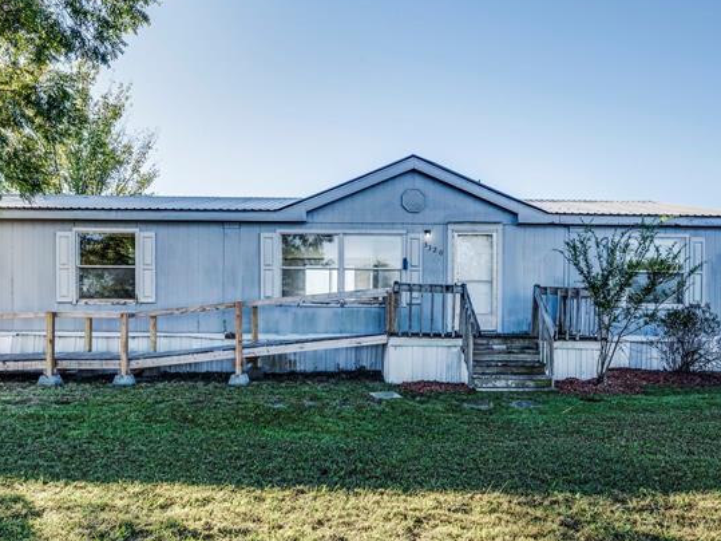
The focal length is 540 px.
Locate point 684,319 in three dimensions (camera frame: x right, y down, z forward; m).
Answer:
(6.13, 0.98, 10.15)

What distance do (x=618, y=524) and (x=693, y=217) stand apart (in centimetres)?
915

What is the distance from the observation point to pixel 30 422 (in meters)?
6.16

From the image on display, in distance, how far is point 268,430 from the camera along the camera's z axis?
233 inches

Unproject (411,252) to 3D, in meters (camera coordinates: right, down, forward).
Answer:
(1.00, -0.29, 10.60)

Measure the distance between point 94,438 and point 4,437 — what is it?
95 centimetres

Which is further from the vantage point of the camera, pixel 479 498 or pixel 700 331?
pixel 700 331

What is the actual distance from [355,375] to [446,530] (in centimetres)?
669

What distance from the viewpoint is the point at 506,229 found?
10.8m

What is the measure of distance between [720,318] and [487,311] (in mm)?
4574

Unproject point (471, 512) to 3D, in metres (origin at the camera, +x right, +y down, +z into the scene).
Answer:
(0.78, 1.70, 3.62)

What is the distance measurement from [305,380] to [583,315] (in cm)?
542

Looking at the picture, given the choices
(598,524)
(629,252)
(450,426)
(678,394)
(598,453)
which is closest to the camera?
(598,524)

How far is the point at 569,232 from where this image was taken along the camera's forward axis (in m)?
10.8

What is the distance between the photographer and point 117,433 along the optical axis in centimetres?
571

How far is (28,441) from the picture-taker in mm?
5378

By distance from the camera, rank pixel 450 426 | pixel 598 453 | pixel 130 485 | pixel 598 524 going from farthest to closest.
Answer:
pixel 450 426, pixel 598 453, pixel 130 485, pixel 598 524

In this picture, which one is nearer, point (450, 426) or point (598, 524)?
point (598, 524)

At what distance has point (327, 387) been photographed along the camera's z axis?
8.66m

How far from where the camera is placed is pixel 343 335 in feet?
34.3

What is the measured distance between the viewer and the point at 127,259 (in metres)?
10.7

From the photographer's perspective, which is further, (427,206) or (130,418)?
(427,206)

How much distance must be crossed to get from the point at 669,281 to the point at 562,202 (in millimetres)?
3667
